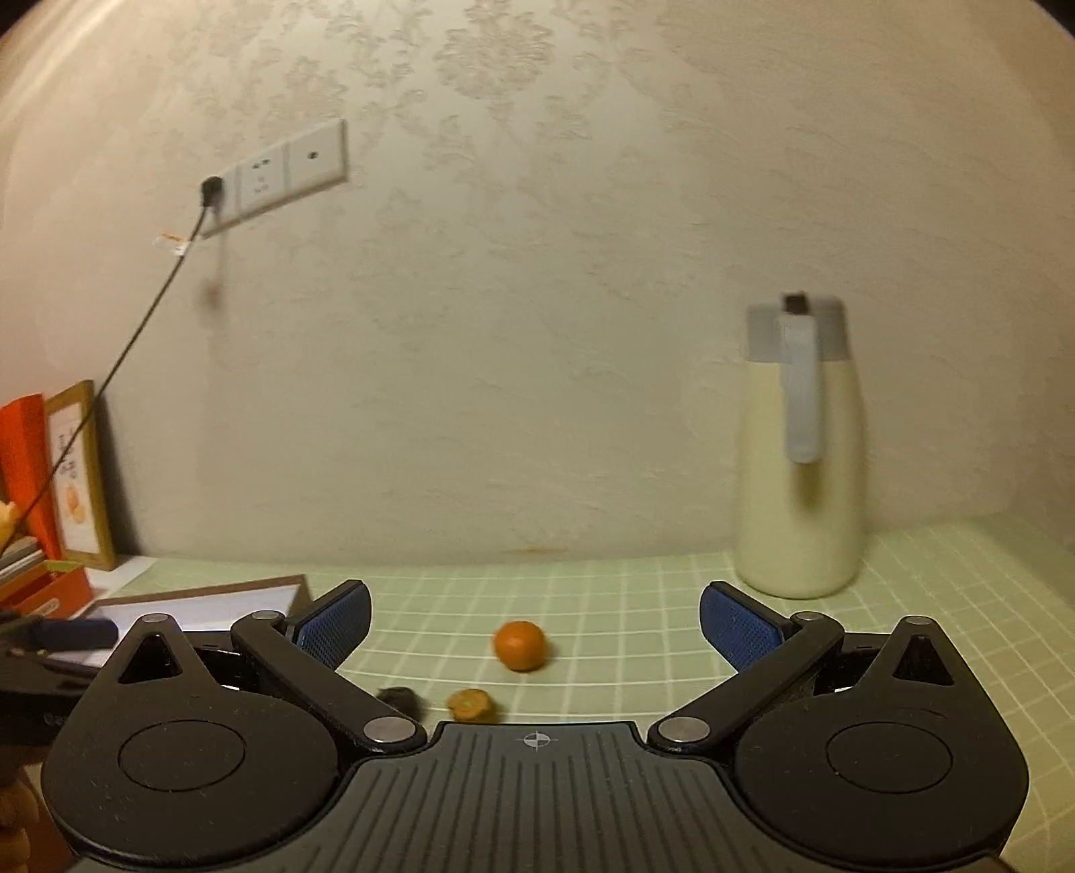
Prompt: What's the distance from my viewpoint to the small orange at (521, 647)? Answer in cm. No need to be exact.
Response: 37 centimeters.

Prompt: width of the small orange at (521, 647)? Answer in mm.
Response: 42 millimeters.

